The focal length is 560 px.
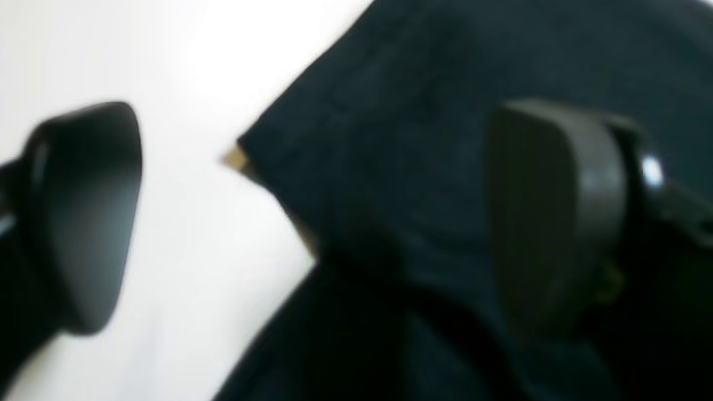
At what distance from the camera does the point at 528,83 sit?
0.652 ft

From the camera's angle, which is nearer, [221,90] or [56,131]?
[56,131]

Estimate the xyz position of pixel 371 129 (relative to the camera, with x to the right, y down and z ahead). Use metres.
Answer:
(0.004, -0.023, 0.179)

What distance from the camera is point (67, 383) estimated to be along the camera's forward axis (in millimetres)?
136

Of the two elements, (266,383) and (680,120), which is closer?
(266,383)

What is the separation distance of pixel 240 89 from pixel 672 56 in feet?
0.530

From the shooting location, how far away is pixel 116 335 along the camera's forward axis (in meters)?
0.143

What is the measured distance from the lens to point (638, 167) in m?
0.076

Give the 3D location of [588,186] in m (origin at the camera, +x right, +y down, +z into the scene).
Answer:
(0.030, -0.002, 0.075)

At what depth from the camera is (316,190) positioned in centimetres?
16.8

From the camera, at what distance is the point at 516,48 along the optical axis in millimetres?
203

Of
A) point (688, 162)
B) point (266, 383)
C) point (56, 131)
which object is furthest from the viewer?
point (688, 162)

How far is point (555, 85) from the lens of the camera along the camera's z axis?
202 mm

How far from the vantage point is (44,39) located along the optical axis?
0.557 feet

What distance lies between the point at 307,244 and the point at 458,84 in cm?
7.7

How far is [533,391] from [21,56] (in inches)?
7.05

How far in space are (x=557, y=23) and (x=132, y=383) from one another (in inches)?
7.35

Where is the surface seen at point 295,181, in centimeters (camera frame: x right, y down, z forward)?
(-1.9, -0.6, 16.8)

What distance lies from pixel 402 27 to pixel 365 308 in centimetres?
9.9

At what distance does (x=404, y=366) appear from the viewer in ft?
0.499

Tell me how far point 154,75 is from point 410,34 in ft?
0.287

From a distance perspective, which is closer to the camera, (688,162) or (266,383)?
(266,383)

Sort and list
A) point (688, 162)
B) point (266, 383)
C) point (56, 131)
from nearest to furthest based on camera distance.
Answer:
point (56, 131), point (266, 383), point (688, 162)
